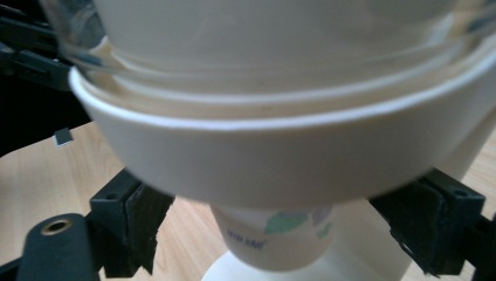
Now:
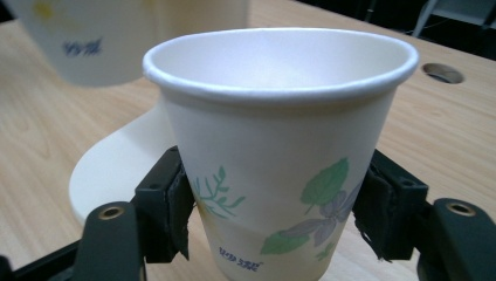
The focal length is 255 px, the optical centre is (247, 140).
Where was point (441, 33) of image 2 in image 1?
out of view
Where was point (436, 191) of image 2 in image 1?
out of view
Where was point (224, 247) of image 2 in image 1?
on the gripper
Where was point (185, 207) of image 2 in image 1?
on the gripper
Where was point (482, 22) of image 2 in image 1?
out of view
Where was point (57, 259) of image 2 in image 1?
on the gripper
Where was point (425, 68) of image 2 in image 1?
out of view
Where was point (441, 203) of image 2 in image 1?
on the gripper
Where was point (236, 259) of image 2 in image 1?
on the gripper
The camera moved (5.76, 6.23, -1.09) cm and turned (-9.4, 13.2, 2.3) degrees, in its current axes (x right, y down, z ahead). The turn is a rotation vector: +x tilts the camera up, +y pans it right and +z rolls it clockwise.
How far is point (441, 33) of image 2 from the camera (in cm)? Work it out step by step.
Same point in image 1: out of view, so can't triangulate
Depth ≈ 158.2 cm
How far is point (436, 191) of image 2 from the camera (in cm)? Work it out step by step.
Same point in image 1: out of view, so can't triangulate
Depth ≈ 20.6 cm
